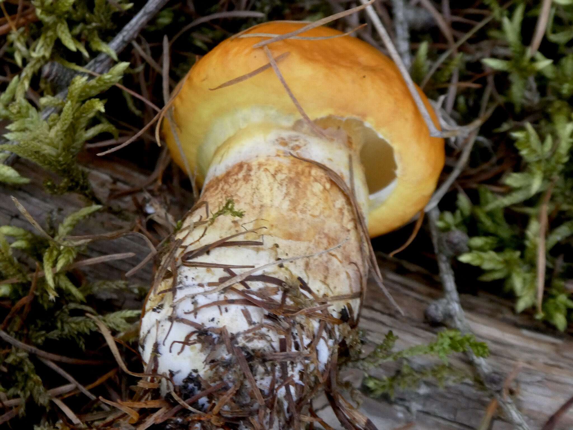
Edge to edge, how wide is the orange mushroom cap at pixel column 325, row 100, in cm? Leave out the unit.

6.0

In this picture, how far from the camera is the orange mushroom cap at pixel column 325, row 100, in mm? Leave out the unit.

149

